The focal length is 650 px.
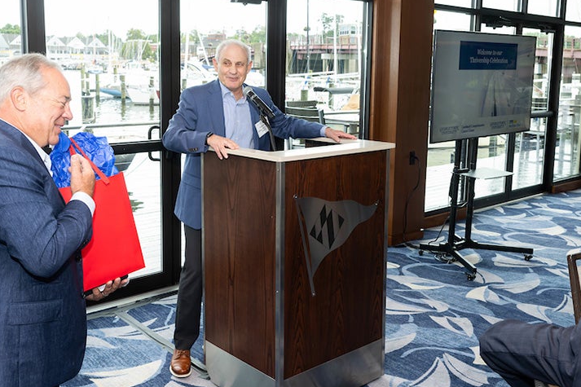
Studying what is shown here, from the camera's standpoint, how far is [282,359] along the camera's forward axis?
292 cm

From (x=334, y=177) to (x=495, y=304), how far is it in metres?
2.19

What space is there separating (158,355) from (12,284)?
83.8 inches

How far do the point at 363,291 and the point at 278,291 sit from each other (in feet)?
1.88

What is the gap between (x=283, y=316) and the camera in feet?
9.44

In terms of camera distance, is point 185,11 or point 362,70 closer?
point 185,11

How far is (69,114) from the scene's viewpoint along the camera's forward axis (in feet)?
6.06

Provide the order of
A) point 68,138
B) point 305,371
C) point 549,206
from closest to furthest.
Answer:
point 68,138 → point 305,371 → point 549,206

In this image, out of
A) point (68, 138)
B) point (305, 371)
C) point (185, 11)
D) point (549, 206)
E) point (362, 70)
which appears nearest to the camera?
point (68, 138)

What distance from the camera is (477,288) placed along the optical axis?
15.9ft

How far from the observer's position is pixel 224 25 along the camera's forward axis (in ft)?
15.6

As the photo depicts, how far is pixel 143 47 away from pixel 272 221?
218cm

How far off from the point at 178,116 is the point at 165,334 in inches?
57.8

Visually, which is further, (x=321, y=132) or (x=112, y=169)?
(x=321, y=132)

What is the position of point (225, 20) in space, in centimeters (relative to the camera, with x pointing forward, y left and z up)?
(475, 47, 126)

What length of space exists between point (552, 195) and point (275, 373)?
6.47 metres

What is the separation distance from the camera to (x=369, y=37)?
5.87 metres

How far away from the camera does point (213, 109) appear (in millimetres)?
3305

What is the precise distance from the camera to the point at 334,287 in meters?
3.08

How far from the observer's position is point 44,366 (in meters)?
1.79

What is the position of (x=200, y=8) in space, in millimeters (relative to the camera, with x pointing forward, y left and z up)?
(4622, 631, 1306)

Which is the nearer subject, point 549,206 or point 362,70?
point 362,70

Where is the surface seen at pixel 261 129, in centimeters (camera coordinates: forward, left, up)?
(336, 15, 33)
